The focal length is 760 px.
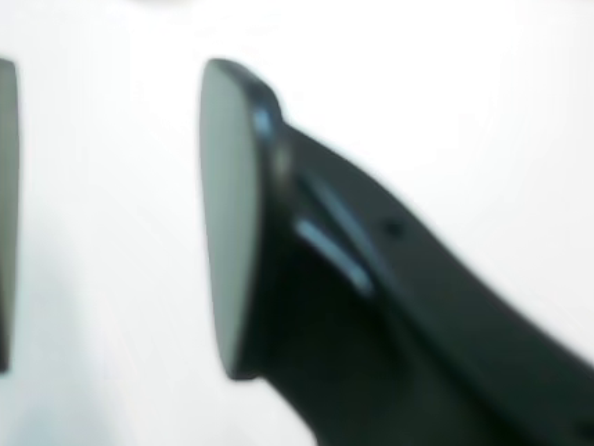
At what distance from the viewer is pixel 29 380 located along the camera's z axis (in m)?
0.134

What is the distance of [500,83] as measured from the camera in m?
0.146

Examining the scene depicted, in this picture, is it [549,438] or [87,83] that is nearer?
[549,438]

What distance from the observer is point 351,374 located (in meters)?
0.081

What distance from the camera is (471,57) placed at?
0.486 ft

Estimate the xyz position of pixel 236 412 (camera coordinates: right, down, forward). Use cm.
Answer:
(-1.1, 3.2, 13.1)

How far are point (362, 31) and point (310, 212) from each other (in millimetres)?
77

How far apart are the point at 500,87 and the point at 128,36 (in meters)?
0.072

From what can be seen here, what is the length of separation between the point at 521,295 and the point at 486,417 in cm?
7.5

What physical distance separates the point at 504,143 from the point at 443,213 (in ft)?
0.054

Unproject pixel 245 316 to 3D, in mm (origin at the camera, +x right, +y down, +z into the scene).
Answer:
(-6, 11, 90)

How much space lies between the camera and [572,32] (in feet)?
0.488

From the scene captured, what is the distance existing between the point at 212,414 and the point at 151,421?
1.1 cm

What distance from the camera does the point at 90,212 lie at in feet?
0.469

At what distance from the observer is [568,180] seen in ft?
0.459

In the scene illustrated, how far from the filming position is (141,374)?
0.437ft

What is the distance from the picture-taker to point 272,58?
0.495 feet

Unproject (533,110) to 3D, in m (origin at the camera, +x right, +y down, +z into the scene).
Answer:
(0.039, -0.020, 0.144)

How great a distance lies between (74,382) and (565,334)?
8.0 centimetres
